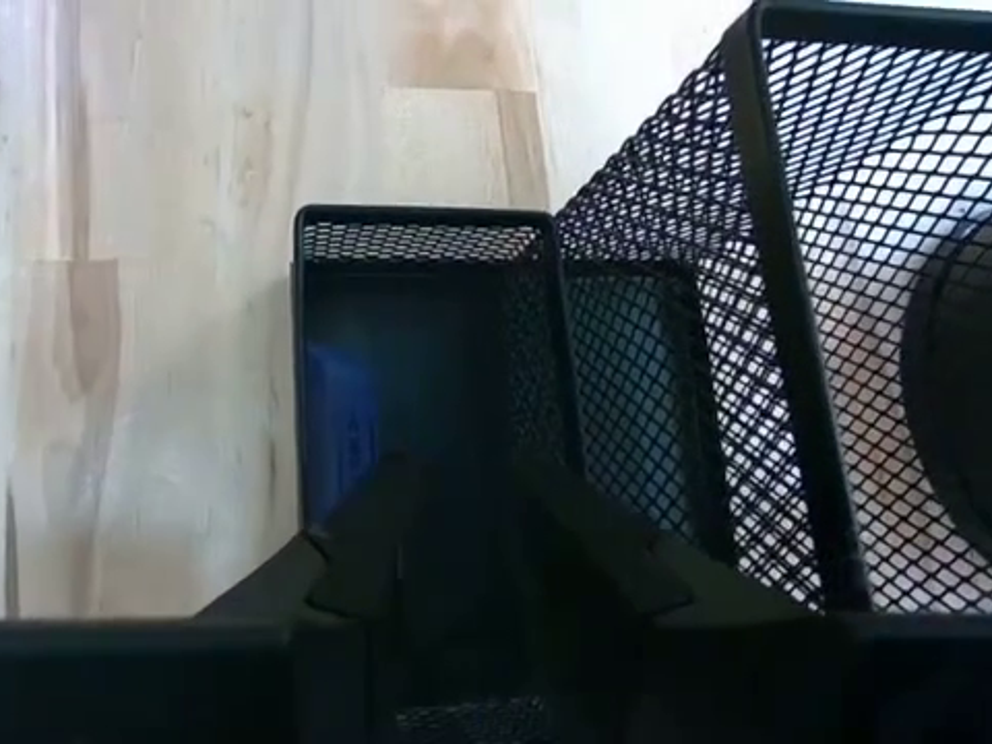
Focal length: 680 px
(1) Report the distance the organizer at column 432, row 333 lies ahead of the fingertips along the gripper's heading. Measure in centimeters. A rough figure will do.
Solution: 6 cm.
